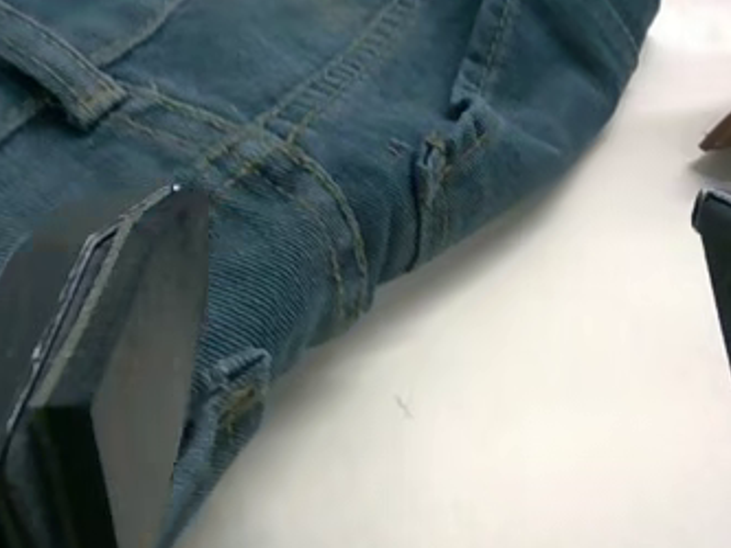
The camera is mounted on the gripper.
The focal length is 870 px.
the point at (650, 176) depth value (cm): 25.4
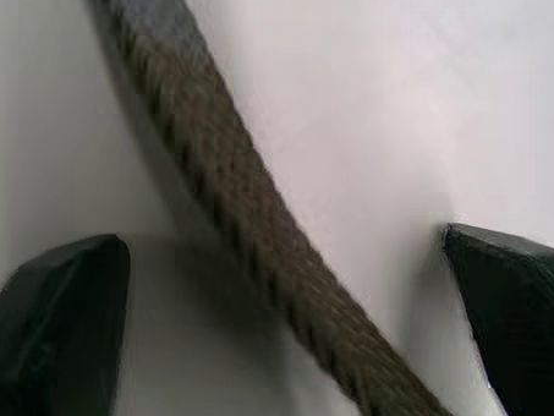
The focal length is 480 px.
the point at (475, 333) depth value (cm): 8.7
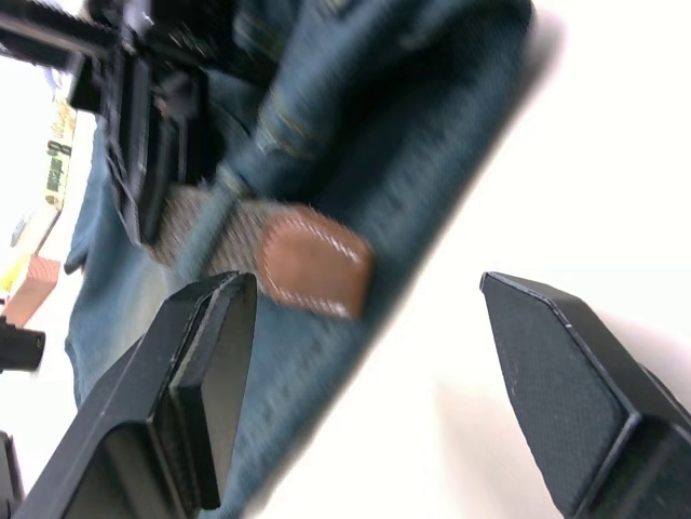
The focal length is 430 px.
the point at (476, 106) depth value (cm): 12.6
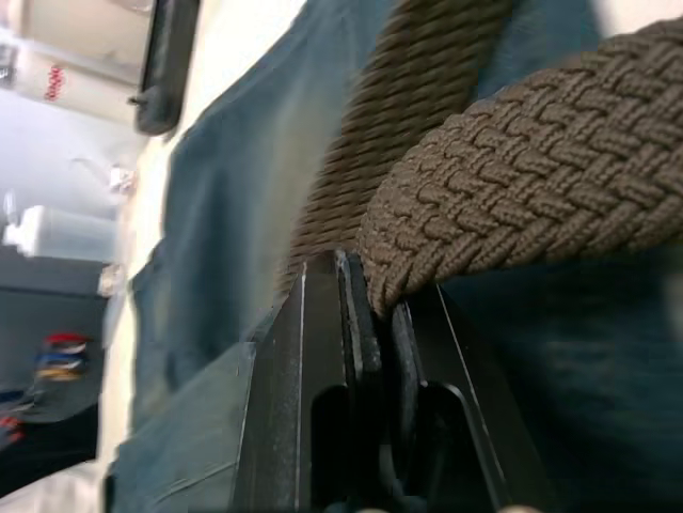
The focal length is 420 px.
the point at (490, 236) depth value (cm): 6.1
